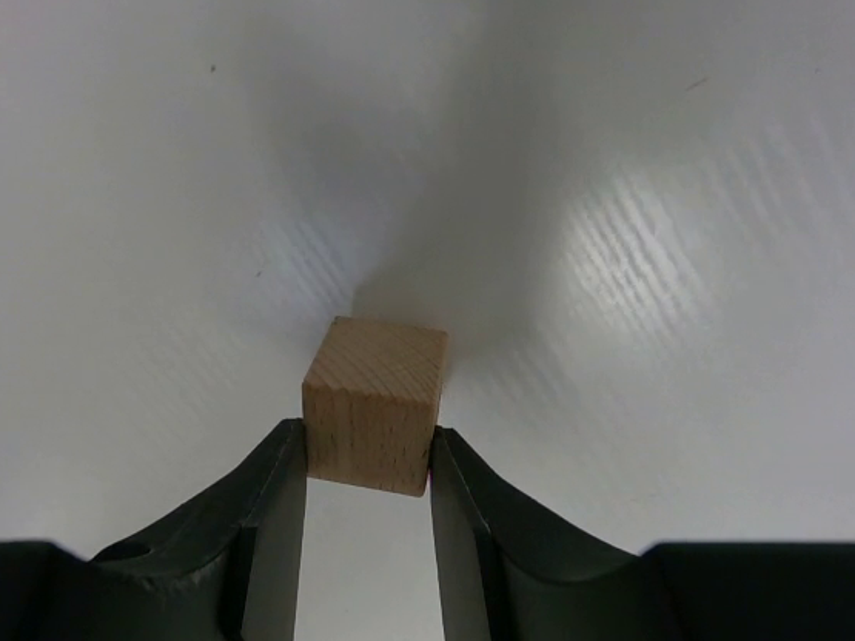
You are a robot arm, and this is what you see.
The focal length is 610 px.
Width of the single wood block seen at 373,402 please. 0.030 m
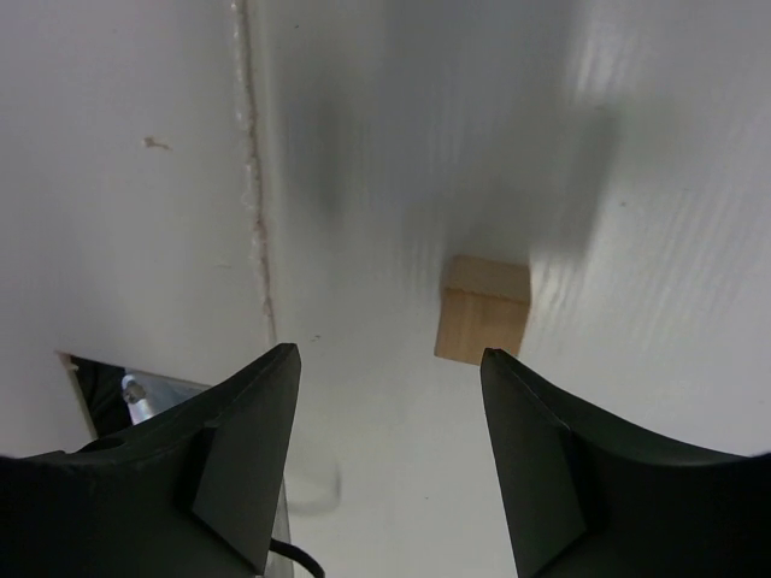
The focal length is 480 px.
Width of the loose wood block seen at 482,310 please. 0.029 m
